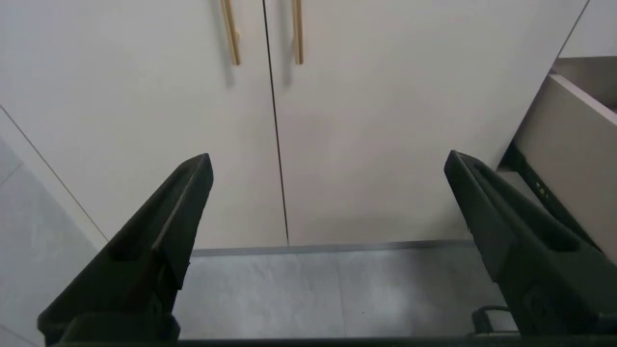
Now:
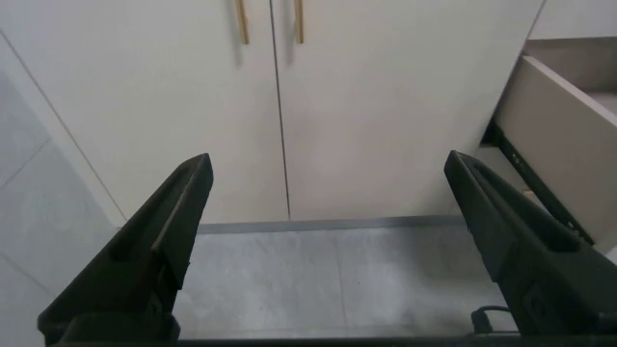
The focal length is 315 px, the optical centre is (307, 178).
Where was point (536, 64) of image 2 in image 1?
[564, 83]
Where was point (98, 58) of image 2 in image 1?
[68, 80]
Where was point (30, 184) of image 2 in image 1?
out of view
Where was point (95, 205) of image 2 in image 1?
[76, 234]
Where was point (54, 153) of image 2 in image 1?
[25, 182]
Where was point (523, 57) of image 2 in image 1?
[550, 75]
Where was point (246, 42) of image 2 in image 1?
[237, 63]
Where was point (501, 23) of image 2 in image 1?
[529, 40]
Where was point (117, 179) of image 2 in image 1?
[98, 207]
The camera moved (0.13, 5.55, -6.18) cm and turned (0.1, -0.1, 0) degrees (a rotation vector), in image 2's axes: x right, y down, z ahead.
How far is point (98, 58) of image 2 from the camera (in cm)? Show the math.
Same point in image 1: (68, 80)
Lens distortion: small
Corrected for the turn = (68, 80) rotated by (-0.1, 0.1, 0) degrees = (69, 81)
Disparity in x = 69 - 98 = -29 px
Pixels from centre = 69 - 307 = -238 px
Depth = (focal length * move right - pixels from centre * move ahead) / disparity = (315 * 0.13 - (-238) * (-6.18)) / (-29) = (40.95 - 1470.84) / (-29) = -1429.89 / (-29) = 49.3 cm
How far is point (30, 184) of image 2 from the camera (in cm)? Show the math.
Same point in image 1: out of view, so can't triangulate
Estimated depth ≈ 54.4 cm
